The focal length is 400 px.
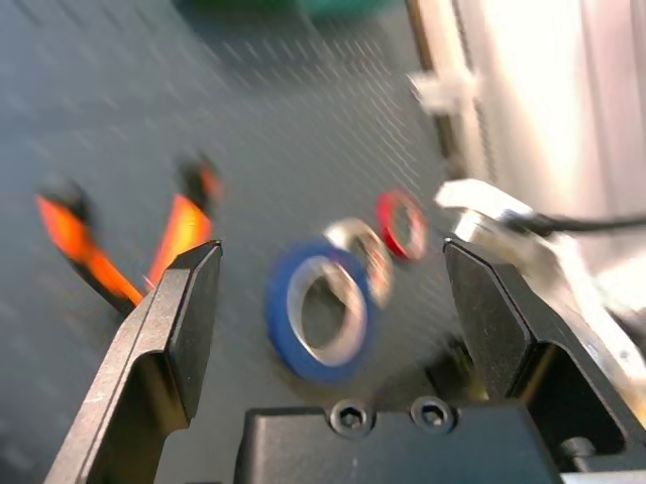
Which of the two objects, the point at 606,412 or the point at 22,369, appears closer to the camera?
the point at 606,412

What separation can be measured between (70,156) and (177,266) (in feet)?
0.563

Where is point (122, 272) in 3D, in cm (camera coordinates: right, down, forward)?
(-12.3, 1.8, 24.5)

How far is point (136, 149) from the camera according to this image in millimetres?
257

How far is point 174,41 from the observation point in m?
0.288

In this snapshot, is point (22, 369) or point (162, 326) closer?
point (162, 326)

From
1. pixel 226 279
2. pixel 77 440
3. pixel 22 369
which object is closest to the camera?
pixel 77 440

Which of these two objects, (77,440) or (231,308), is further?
(231,308)

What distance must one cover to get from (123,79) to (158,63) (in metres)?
0.032

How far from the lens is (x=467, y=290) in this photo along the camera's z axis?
115 mm

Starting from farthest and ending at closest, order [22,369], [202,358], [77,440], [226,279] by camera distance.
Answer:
[226,279] → [22,369] → [202,358] → [77,440]

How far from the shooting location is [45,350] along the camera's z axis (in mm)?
207

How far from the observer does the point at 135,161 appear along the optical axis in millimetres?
256

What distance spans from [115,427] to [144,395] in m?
0.012

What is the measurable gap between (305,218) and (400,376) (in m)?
0.277

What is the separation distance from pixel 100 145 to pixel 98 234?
0.054 m

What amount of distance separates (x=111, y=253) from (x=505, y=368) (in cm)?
22.7

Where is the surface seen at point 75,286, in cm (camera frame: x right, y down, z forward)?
(-13.8, 2.5, 22.1)

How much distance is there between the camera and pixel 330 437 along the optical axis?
60 mm

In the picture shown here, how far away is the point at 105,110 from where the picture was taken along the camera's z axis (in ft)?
0.800

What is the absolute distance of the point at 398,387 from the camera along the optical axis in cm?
52.3

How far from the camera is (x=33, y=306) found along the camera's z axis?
204 millimetres

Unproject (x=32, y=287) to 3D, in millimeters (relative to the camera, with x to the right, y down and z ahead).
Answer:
(-150, 23, 204)
